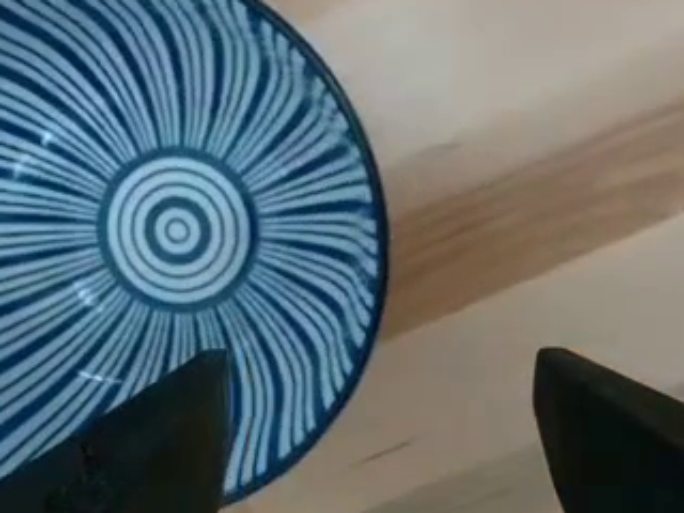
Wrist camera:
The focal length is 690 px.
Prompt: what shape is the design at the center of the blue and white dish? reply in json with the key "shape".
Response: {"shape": "concentric circles"}

Prompt: how much further forward from fingertips to the blue-patterned bowl at (105, 221)
Response: 3.2 inches

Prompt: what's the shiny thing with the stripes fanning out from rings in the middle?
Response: it looks like a blue and white patterned bowl.

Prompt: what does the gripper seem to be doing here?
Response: it seems to be hovering with open jaws over the rim of a dish, maybe to pick it up.

Prompt: The blue-patterned bowl at (105, 221) right of the gripper? Reply YES or NO.
Response: NO

